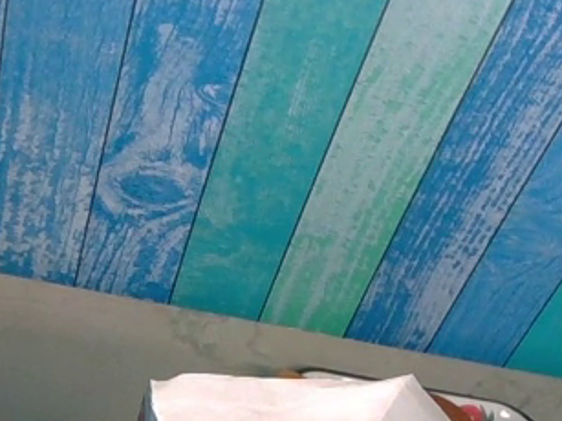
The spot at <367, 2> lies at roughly 0.579 metres from the camera.
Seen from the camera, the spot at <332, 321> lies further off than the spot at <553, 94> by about 0.107 metres.
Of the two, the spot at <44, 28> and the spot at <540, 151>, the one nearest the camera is the spot at <44, 28>.
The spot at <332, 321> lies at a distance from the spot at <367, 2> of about 0.324 metres.
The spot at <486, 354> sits 0.798 metres from the camera.
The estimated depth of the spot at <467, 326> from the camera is 0.774 metres.
